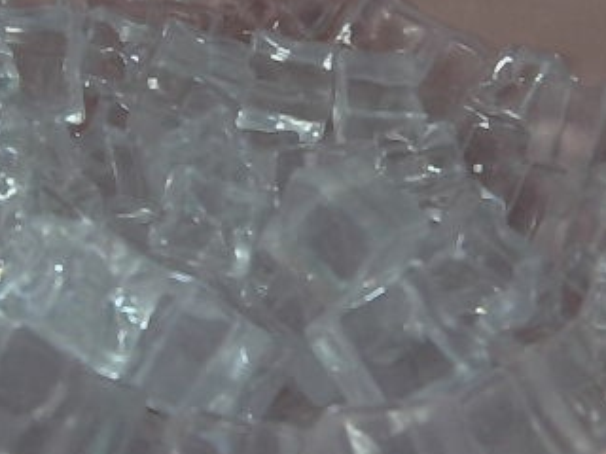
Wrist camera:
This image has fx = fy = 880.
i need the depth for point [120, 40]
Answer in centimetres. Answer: 20.2
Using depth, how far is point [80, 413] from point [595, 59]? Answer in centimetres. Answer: 15.7
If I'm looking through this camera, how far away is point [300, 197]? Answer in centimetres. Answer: 17.0
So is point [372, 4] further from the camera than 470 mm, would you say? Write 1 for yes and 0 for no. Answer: 0
